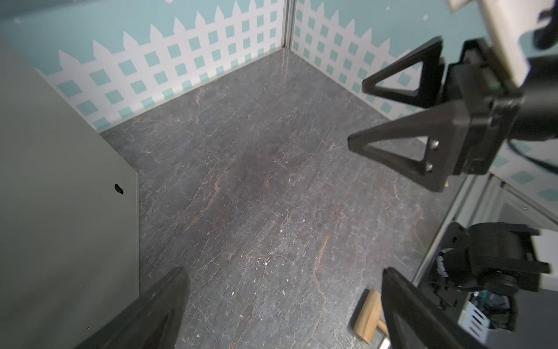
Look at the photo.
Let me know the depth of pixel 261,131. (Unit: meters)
0.530 m

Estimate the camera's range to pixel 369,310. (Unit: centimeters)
32.3 cm

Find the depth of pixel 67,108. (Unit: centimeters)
27.1 cm

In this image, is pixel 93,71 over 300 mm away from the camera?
yes

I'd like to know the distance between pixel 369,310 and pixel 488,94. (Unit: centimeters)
33.1 cm

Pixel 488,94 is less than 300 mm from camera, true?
yes

